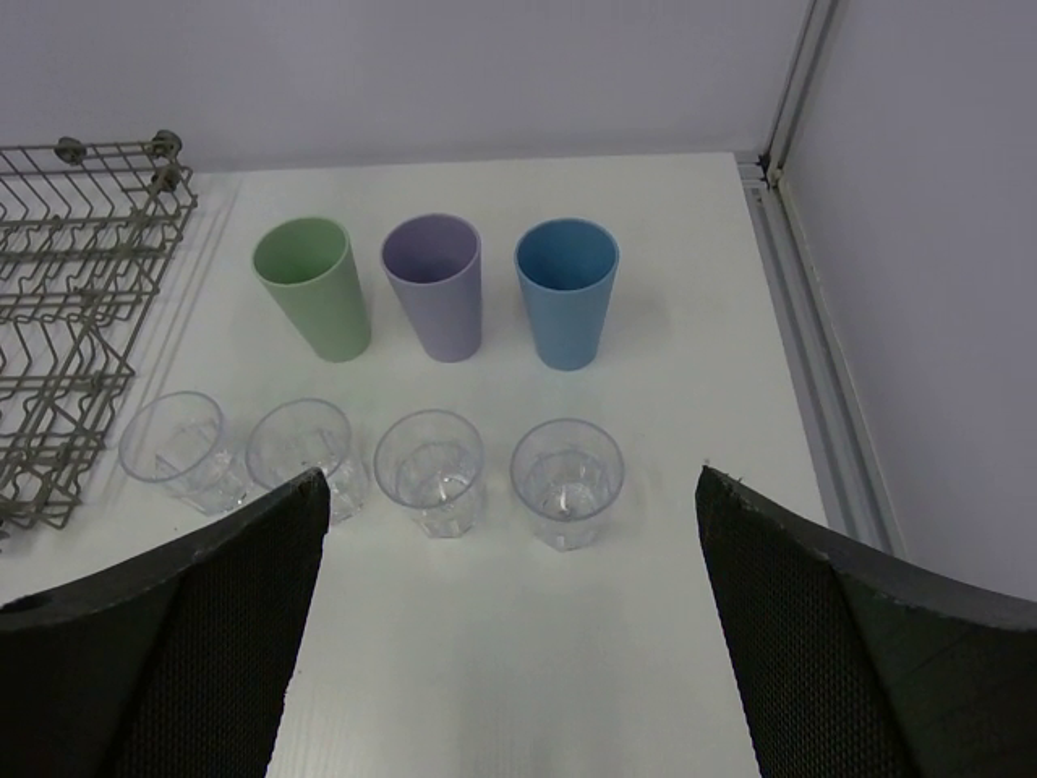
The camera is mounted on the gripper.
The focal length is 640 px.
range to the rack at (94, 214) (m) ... 0.793
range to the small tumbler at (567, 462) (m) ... 0.548
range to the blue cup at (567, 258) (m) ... 0.573
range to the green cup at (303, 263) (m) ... 0.605
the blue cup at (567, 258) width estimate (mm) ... 71
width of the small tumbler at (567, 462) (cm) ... 9.1
